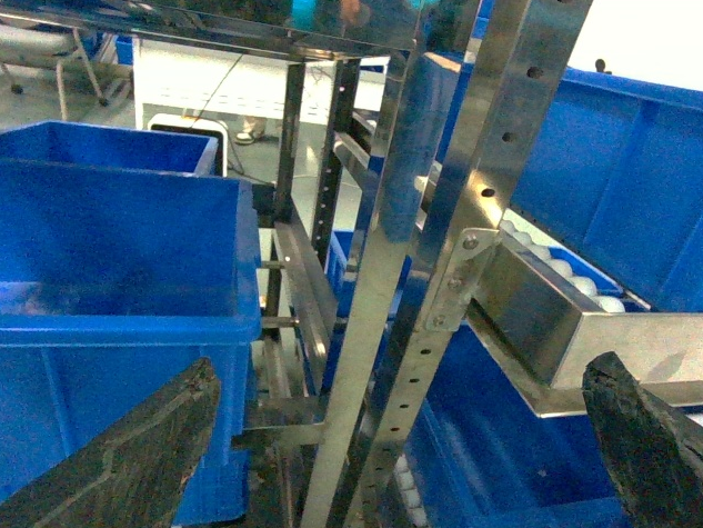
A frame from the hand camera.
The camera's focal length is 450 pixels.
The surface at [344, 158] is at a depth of 87.4cm.
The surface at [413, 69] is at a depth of 26.5cm.
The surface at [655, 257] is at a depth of 35.8cm.
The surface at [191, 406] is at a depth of 8.6cm.
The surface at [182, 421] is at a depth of 8.4cm.
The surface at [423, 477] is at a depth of 71.2cm.
